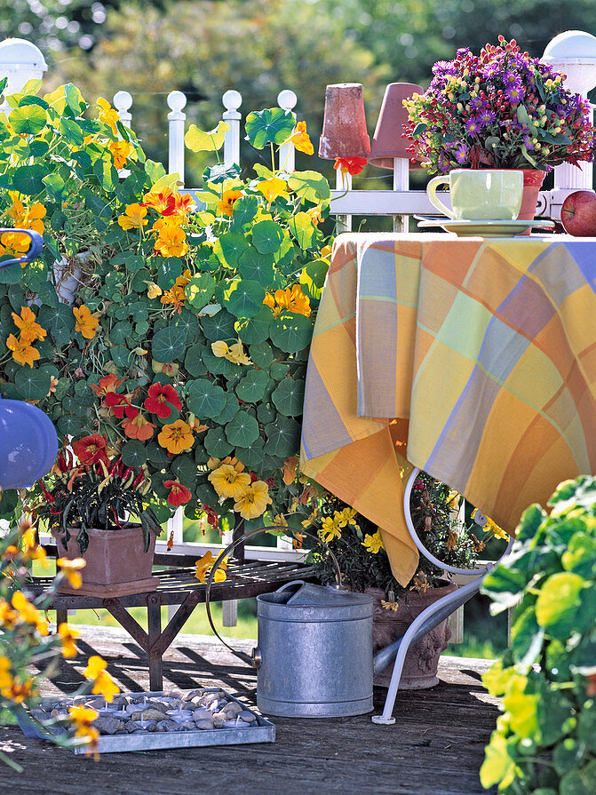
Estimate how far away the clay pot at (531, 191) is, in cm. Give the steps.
Edges: (532, 168), (530, 220)
Actual size ≈ 10.1 cm
Apparent size = √((532 − 530)² + (220 − 168)²) = 52 px
Focal length ≈ 2260 px
Depth = focal length × actual size / apparent size = 2260 × 10.1 / 52 = 439.0 cm
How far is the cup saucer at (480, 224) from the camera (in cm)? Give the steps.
Edges: (418, 226), (557, 228)
Actual size ≈ 25.7 cm
Apparent size = √((557 − 418)² + (228 − 226)²) = 139 px
Depth = focal length × actual size / apparent size = 2260 × 25.7 / 139 = 417.9 cm
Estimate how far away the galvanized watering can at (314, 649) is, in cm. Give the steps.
Edges: (314, 584), (314, 717)
Actual size ≈ 25.2 cm
Apparent size = 717 − 584 = 133 px
Depth = focal length × actual size / apparent size = 2260 × 25.2 / 133 = 428.2 cm
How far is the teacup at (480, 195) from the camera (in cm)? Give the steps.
Edges: (427, 194), (522, 195)
Actual size ≈ 17.5 cm
Apparent size = √((522 − 427)² + (195 − 194)²) = 95 px
Depth = focal length × actual size / apparent size = 2260 × 17.5 / 95 = 416.3 cm
